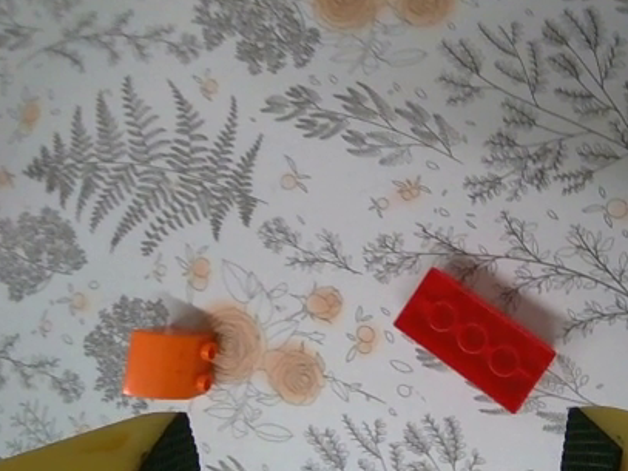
**Question:** Would the orange lego near x=172, y=362 have to move rightward in the image to sit directly above or below the red lego near x=442, y=317?
**Answer:** Yes

**Question:** Trimming the picture from its right side, which would disappear sooner: the red lego near x=442, y=317 or the orange lego near x=172, y=362?
**Answer:** The red lego

